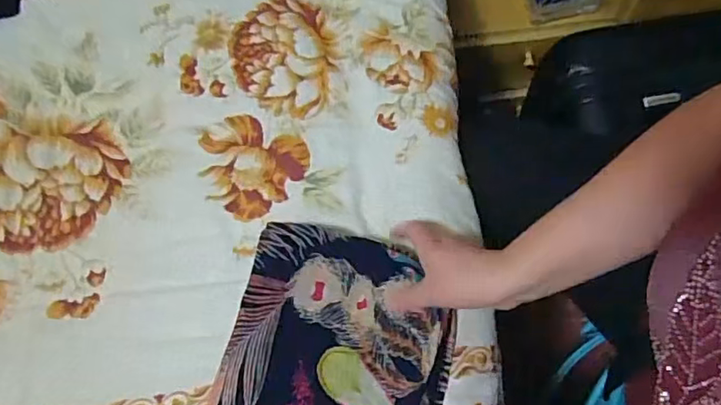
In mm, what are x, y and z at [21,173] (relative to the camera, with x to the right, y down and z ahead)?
(-339, -27, 619)

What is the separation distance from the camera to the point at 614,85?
0.699 meters

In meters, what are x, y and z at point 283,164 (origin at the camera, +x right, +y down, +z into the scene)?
(-0.074, -0.036, 0.582)

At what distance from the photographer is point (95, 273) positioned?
0.575 metres

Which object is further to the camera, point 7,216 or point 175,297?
point 7,216

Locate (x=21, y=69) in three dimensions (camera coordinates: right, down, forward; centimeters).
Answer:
(-35.6, -13.8, 66.1)

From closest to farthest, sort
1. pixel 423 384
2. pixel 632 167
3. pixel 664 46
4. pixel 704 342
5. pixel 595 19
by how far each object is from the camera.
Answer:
pixel 704 342 → pixel 632 167 → pixel 423 384 → pixel 664 46 → pixel 595 19

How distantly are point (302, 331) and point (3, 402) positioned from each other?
0.272m

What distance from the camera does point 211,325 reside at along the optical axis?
1.738 feet

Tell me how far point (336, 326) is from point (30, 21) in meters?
0.485

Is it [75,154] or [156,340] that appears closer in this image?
[156,340]

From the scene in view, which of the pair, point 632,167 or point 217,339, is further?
point 217,339

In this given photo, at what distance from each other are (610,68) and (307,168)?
1.322ft

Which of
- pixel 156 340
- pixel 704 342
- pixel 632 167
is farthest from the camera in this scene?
pixel 156 340

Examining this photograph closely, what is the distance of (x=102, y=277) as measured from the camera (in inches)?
22.52

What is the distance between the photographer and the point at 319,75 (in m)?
0.612

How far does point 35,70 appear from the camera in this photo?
65.7cm

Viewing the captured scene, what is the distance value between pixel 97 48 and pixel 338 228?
33.5cm

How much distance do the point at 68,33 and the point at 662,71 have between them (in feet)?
2.218

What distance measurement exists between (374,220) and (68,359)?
30.4 cm

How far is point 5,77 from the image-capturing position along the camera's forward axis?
65.7 cm

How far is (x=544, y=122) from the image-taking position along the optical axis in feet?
2.368

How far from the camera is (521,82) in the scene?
3.078 ft
